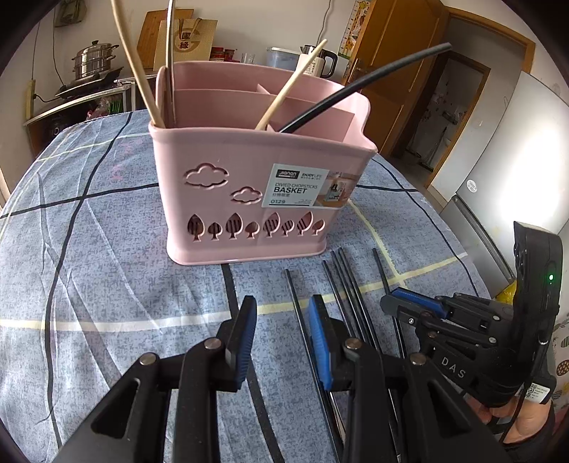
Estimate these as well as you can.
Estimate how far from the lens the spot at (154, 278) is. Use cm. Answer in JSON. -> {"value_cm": 14.3}
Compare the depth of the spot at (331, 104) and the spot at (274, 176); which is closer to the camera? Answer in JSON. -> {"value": "spot at (331, 104)"}
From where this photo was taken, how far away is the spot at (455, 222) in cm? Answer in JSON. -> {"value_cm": 78.2}
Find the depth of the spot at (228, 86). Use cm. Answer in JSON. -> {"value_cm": 15.2}
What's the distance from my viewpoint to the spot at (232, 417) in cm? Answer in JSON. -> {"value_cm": 9.6}
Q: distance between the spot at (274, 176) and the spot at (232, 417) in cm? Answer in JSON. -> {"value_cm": 15.3}
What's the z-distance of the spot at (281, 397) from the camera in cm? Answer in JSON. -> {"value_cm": 11.2}
